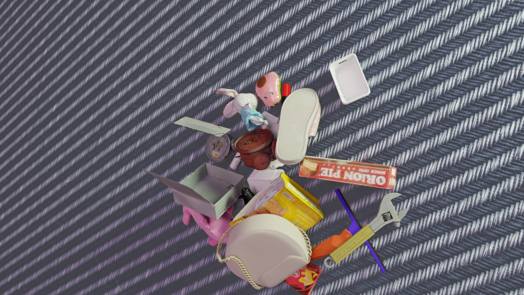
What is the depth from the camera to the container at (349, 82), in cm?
105.6
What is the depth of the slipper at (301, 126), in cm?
106.8
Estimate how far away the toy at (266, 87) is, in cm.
116.6
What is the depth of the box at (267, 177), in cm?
113.4
